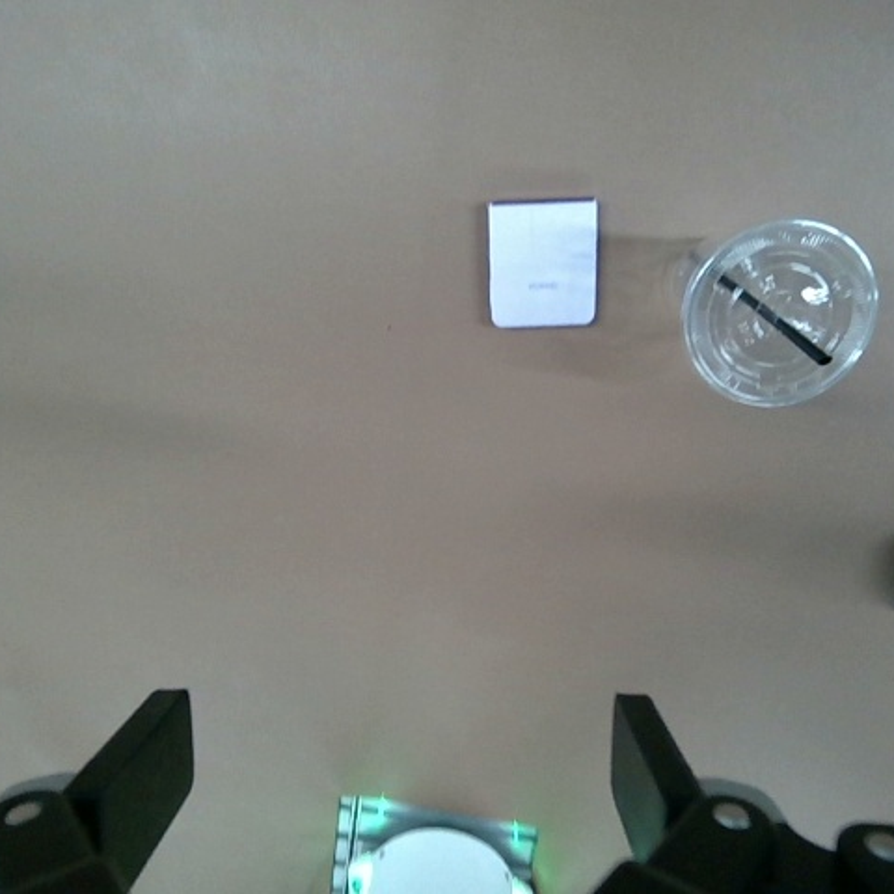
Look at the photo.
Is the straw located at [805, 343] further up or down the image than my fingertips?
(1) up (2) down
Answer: 1
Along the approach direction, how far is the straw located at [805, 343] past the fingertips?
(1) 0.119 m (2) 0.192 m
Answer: 2
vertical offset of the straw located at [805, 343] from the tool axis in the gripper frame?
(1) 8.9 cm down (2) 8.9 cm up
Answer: 2
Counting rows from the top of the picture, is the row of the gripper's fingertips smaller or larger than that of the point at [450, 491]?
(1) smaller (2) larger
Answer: 2
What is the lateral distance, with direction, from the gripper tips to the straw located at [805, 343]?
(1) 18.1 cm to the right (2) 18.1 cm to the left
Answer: 1
